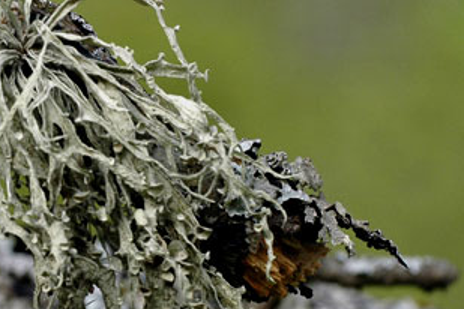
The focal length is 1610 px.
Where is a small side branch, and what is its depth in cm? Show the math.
Position in the image: (388, 272)
Edge pixels: (319, 270), (458, 273)
Apparent span = √((458 − 319)² + (273 − 270)²) = 139 px
True span ≈ 2.6 cm
Distance from the camera = focal length × true span / apparent span = 1610 × 2.6 / 139 = 30.1 cm
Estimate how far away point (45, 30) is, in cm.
16.3
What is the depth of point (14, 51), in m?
0.17
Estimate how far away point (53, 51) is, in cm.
16.5
